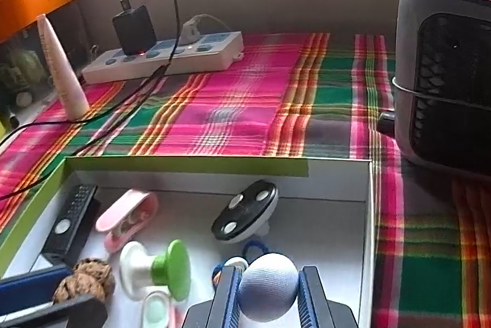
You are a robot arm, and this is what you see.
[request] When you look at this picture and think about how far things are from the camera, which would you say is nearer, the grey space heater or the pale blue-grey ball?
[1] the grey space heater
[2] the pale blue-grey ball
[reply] 2
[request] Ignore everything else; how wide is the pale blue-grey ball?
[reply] 20 millimeters
